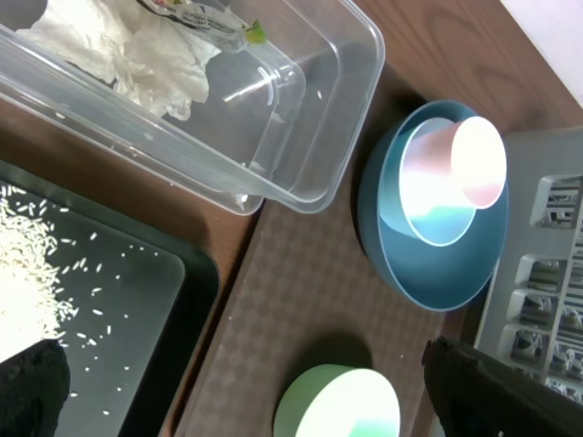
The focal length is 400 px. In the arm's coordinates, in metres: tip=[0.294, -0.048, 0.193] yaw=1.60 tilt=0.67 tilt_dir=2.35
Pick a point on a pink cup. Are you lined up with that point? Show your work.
Pink cup: at (454, 165)
Going straight down, the gripper lands at: (93, 262)
Error right in the image ≈ 0.255 m
Error up in the image ≈ 0.074 m
Image right, in the arm's axes = (cos(yaw), sin(yaw)) = (cos(1.60), sin(1.60)) = (-0.029, 1.000)
Image up, in the arm's axes = (-sin(yaw), cos(yaw)) = (-1.000, -0.029)
Move = error right × image right + error up × image up = 0.255 × (-0.029, 1.000) + 0.074 × (-1.000, -0.029) = (-0.081, 0.253) m
Goal = tip + move = (0.294, -0.048) + (-0.081, 0.253) = (0.213, 0.205) m
Length of the move = √((-0.081)² + 0.253²) = 0.266 m
Lined up (within 0.02 m)? 0.266 ≥ 0.02, so no
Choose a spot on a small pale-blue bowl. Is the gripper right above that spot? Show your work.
Small pale-blue bowl: at (439, 274)
Going straight down, the gripper lands at: (93, 262)
Error right in the image ≈ 0.338 m
Error up in the image ≈ -0.029 m
Image right, in the arm's axes = (cos(yaw), sin(yaw)) = (cos(1.60), sin(1.60)) = (-0.029, 1.000)
Image up, in the arm's axes = (-sin(yaw), cos(yaw)) = (-1.000, -0.029)
Move = error right × image right + error up × image up = 0.338 × (-0.029, 1.000) + (-0.029) × (-1.000, -0.029) = (0.019, 0.339) m
Goal = tip + move = (0.294, -0.048) + (0.019, 0.339) = (0.313, 0.291) m
Length of the move = √(0.019² + 0.339²) = 0.340 m
Lined up (within 0.02 m)? 0.340 ≥ 0.02, so no
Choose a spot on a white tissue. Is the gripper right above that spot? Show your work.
White tissue: at (125, 44)
Going straight down, the gripper lands at: (93, 262)
Error right in the image ≈ 0.011 m
Error up in the image ≈ 0.136 m
Image right, in the arm's axes = (cos(yaw), sin(yaw)) = (cos(1.60), sin(1.60)) = (-0.029, 1.000)
Image up, in the arm's axes = (-sin(yaw), cos(yaw)) = (-1.000, -0.029)
Move = error right × image right + error up × image up = 0.011 × (-0.029, 1.000) + 0.136 × (-1.000, -0.029) = (-0.136, 0.007) m
Goal = tip + move = (0.294, -0.048) + (-0.136, 0.007) = (0.158, -0.041) m
Length of the move = √((-0.136)² + 0.007²) = 0.136 m
Lined up (within 0.02 m)? 0.136 ≥ 0.02, so no
